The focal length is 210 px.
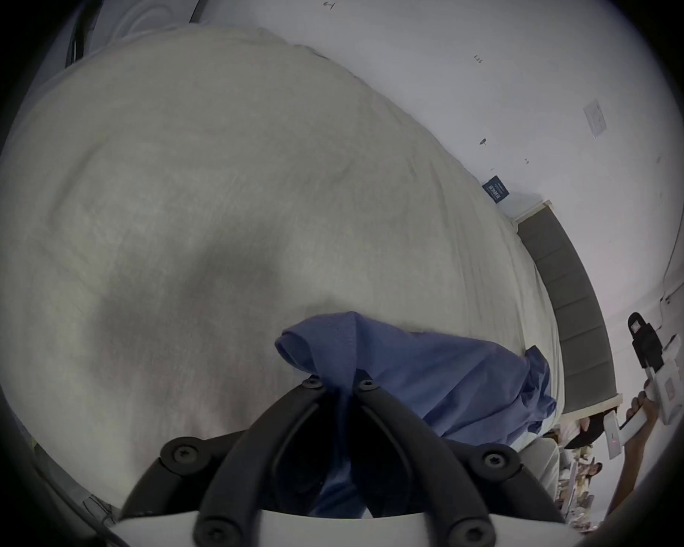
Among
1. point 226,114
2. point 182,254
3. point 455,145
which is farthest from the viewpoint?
point 455,145

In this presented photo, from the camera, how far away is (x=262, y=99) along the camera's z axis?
0.194 meters

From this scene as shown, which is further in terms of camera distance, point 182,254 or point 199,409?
point 182,254

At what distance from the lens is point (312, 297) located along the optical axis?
5.25 inches

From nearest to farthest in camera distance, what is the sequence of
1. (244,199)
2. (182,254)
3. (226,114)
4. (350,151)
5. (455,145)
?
(182,254)
(244,199)
(226,114)
(350,151)
(455,145)

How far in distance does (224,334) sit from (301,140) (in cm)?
20.0

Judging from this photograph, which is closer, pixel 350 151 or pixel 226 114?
pixel 226 114

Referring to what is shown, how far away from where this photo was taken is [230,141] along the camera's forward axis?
0.145 meters

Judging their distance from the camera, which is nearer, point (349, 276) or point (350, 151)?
point (349, 276)

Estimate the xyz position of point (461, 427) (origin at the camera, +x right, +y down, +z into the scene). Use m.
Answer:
(0.122, 0.159, 0.159)

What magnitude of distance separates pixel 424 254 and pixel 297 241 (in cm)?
15.1

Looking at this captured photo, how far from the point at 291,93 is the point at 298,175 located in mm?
195

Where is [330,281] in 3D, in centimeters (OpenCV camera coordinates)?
(-0.8, 0.5, 14.6)

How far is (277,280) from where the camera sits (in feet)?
0.410

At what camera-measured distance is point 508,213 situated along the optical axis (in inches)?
42.88

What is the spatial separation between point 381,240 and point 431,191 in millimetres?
215

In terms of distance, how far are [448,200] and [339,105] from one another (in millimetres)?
275

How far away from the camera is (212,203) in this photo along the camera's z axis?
119 mm

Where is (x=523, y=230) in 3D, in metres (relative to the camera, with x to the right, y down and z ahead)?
(1.105, -0.270, 0.968)

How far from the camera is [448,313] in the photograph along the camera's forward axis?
211mm

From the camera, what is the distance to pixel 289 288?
12.8 centimetres

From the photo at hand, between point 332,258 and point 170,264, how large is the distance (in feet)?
0.351

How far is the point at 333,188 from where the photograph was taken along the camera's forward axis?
0.619 feet
